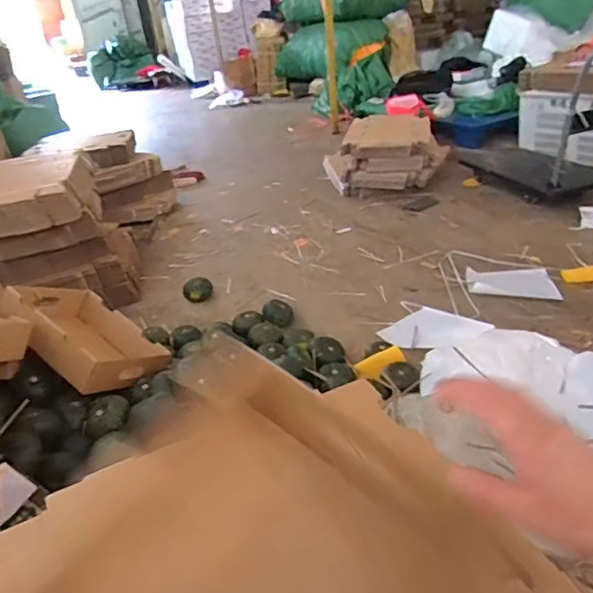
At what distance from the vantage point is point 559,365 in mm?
1241

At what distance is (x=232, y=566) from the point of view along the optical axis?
0.440 m

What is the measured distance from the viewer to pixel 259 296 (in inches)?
66.08

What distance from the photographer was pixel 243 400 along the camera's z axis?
469 mm

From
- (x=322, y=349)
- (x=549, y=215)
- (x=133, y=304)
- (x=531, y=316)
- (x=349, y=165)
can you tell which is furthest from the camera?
(x=349, y=165)

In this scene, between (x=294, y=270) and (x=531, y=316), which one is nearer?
(x=531, y=316)

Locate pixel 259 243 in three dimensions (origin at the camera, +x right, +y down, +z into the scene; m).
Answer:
(-0.141, -0.204, 2.021)

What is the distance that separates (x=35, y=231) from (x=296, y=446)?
134.3 cm

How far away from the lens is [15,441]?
0.971 meters

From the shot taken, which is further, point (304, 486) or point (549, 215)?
point (549, 215)

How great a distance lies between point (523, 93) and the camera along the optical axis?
248.4 centimetres

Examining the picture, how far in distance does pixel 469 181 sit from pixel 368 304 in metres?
1.020

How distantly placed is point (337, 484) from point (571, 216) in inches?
74.27

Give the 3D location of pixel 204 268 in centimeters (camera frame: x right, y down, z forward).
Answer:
(-33.5, -10.2, 191.8)

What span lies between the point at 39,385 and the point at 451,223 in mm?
1462

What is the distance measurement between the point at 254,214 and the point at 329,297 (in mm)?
774

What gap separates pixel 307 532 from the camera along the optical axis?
1.475 feet

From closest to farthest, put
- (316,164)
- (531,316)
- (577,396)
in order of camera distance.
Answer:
(577,396)
(531,316)
(316,164)

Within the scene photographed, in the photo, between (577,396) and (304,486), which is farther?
(577,396)

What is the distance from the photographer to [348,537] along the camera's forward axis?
445 mm

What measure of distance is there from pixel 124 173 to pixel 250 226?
23.60 inches

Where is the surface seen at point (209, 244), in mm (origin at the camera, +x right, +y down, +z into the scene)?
(-344, -207, 2089)

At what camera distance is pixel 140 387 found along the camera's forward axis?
3.930ft
